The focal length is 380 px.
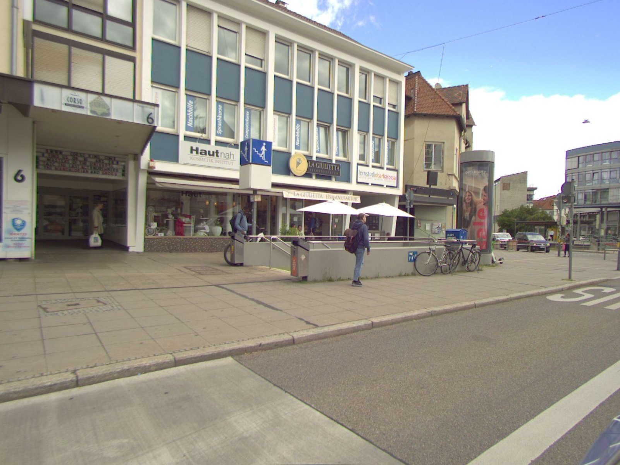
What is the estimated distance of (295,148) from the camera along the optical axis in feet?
57.8

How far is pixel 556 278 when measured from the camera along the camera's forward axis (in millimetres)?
11310

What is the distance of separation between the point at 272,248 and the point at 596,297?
337 inches

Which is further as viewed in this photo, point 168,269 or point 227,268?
point 227,268

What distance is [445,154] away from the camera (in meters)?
25.0

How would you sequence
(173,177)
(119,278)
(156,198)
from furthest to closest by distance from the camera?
(156,198), (173,177), (119,278)

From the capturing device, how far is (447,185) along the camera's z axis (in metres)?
25.0

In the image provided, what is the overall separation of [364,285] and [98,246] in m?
10.3

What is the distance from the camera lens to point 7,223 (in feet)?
29.6

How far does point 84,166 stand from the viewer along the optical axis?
43.3ft

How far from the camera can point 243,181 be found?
39.4 feet

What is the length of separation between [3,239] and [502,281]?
12.3 metres

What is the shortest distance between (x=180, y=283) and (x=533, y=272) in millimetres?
11505

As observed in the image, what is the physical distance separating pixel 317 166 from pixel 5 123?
1164cm

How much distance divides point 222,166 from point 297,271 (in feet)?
26.1

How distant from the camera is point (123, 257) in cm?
1147

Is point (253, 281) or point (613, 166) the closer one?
point (253, 281)

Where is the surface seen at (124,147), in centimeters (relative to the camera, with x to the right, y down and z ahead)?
(-614, -272, 1280)

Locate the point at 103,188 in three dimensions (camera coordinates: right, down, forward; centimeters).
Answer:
(-850, -175, 1601)

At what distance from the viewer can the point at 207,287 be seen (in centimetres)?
748

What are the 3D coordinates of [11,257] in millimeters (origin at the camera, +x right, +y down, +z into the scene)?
(-6978, 553, 9130)

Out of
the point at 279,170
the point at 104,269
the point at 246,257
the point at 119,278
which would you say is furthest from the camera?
the point at 279,170

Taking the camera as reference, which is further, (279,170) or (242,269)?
(279,170)
